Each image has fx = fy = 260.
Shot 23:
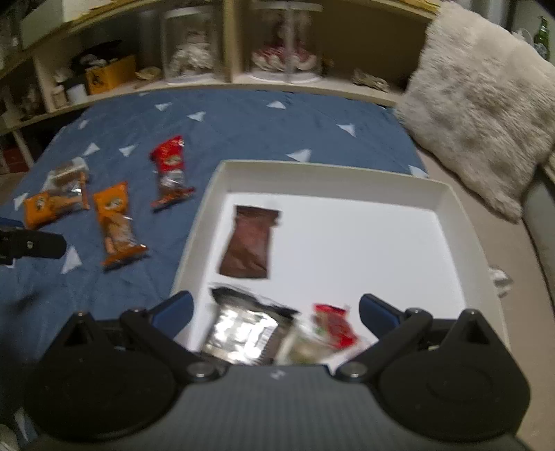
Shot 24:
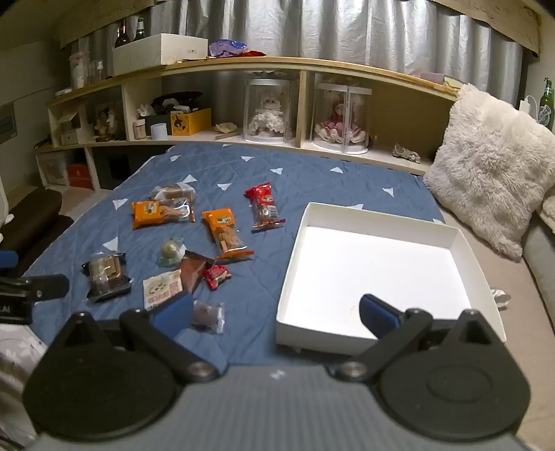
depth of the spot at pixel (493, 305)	27.2 cm
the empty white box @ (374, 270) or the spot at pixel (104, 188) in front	The empty white box @ (374, 270)
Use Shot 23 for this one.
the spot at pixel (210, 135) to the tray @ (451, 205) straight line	40.1 cm
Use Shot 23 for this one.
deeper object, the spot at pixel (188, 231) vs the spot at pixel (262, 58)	The spot at pixel (262, 58)
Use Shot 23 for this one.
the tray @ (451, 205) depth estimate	29.6 cm
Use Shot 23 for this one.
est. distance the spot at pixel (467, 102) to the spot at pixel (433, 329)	46.8 cm
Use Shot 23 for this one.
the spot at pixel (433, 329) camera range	7.7 cm
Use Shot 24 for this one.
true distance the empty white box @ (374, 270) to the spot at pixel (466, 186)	36.9 cm
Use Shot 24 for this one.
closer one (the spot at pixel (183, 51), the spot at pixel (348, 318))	The spot at pixel (348, 318)
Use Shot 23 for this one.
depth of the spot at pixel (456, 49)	30.0 cm
